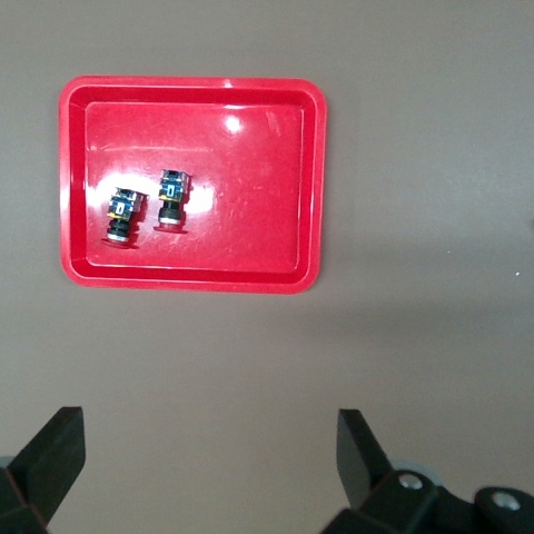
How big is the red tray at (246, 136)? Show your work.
Physical size ≈ 33.1 cm
Opposite edges: (60, 181), (321, 187)
Size in the image = √((321 − 60)² + (187 − 181)²) = 261 px
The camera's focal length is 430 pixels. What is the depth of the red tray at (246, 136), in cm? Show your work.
Depth = focal length × physical size / size in the image = 430 × 33.1 / 261 = 54.5 cm
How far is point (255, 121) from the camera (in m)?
0.556
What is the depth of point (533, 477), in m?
0.599
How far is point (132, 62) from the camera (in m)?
0.553
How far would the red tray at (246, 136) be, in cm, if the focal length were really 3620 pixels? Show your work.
Depth = focal length × physical size / size in the image = 3620 × 33.1 / 261 = 459.1 cm
